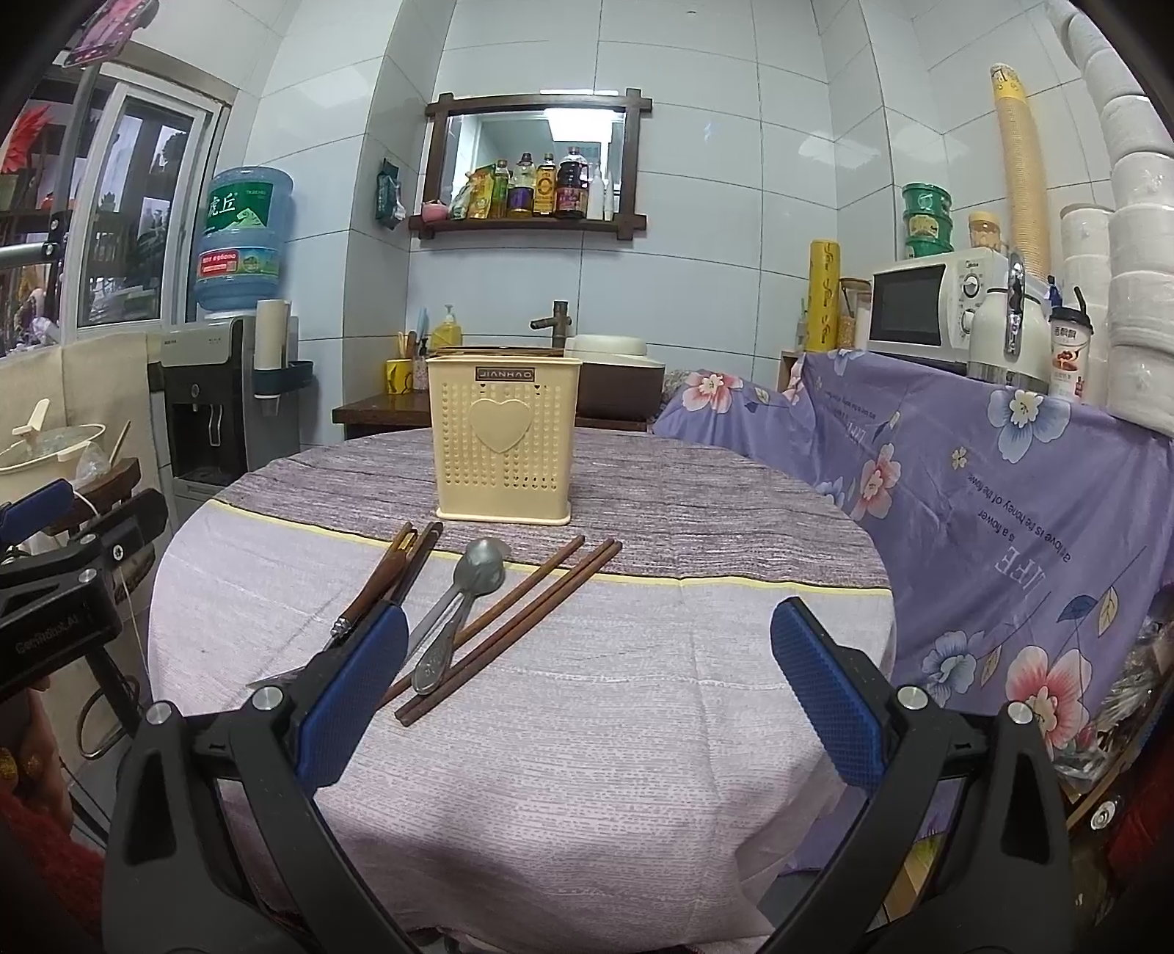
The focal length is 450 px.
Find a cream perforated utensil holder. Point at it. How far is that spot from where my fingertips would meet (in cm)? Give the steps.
Where the fingertips would meet: at (591, 598), depth ≈ 12.9 cm
Cream perforated utensil holder: at (503, 412), depth ≈ 40.3 cm
Ahead = object depth − fingertip depth = 40.3 − 12.9 = 27.4 cm
Right of the fingertips ≈ -7.8 cm
Down from the fingertips ≈ -9.2 cm
Straight-line distance = √(ahead² + right² + down²) = √(27.4² + (-7.8)² + (-9.2)²) = 29.9 cm
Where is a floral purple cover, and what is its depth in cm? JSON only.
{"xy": [931, 475], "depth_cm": 61.5}
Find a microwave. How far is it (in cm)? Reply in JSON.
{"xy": [927, 299], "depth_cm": 74.4}
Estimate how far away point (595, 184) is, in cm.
121.3
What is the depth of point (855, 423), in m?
0.92
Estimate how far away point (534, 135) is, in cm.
123.6
